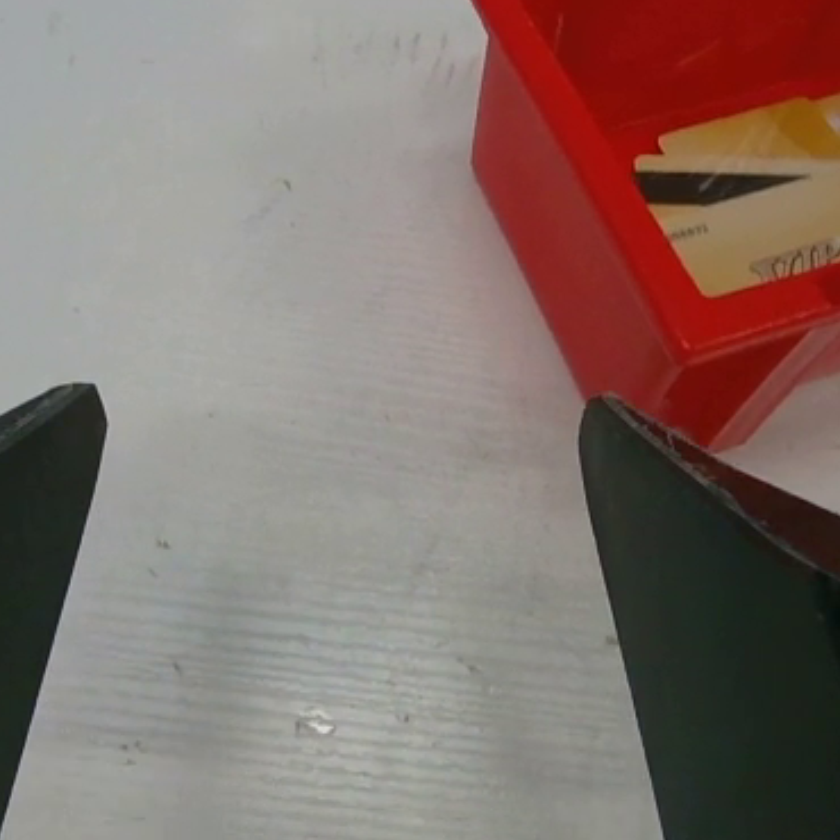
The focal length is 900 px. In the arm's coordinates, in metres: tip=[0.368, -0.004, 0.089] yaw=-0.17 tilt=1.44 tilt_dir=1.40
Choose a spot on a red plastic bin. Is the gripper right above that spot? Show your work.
Red plastic bin: pixel (641, 21)
Where the gripper would land: (350, 556)
Error right in the picture ≈ 0.078 m
Error up in the picture ≈ 0.135 m
Picture right, in the arm's axes = (cos(yaw), sin(yaw)) = (cos(-0.17), sin(-0.17)) = (0.986, -0.169)
Picture up, in the arm's axes = (-sin(yaw), cos(yaw)) = (0.169, 0.986)
Move = error right * picture right + error up * picture up = 0.078 * (0.986, -0.169) + 0.135 * (0.169, 0.986) = (0.100, 0.120) m
New position = tip + move = (0.368, -0.004) + (0.100, 0.120) = (0.468, 0.116) m
Distance to move = sqrt(0.100^2 + 0.120^2) = 0.156 m
Lined up (within 0.02 m)? 0.156 >= 0.02, so no
